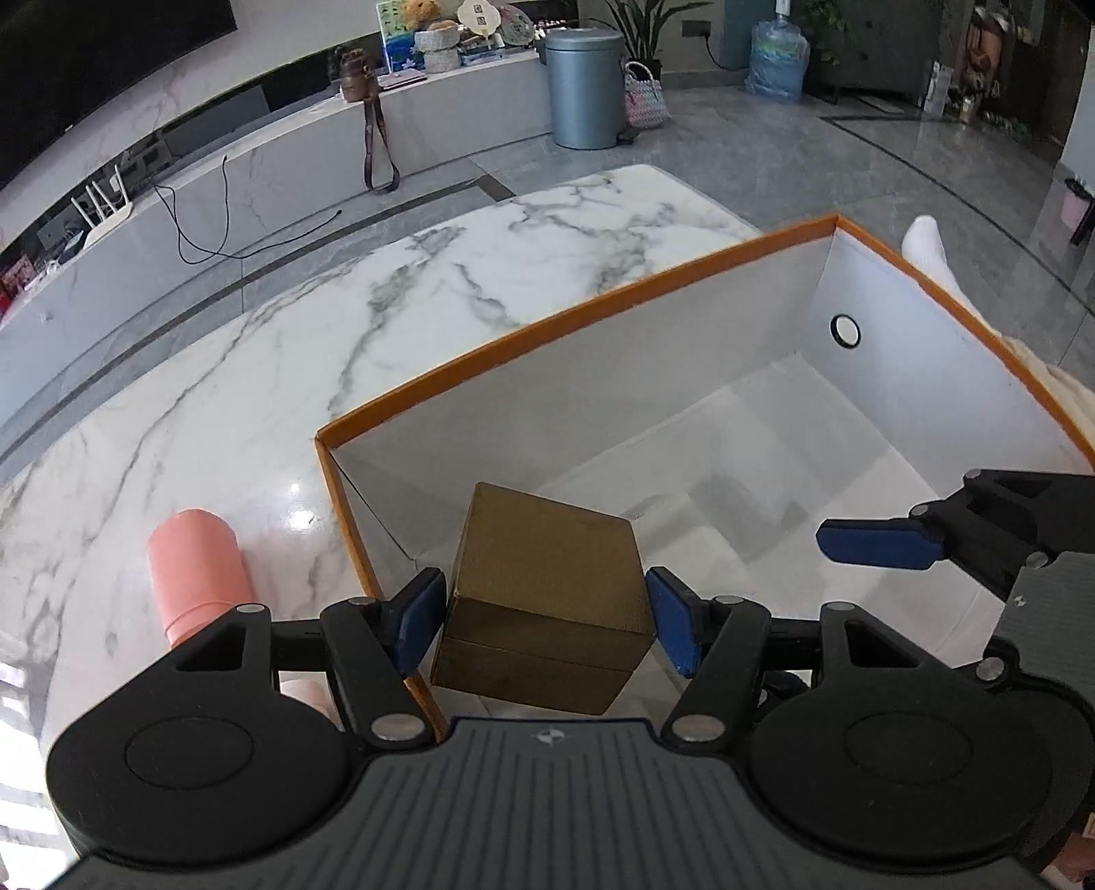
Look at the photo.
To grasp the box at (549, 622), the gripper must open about 54 millimetres.
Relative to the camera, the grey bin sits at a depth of 1157 millimetres.
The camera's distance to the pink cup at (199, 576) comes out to 214 millimetres.
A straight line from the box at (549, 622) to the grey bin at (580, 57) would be 1593 millimetres long.
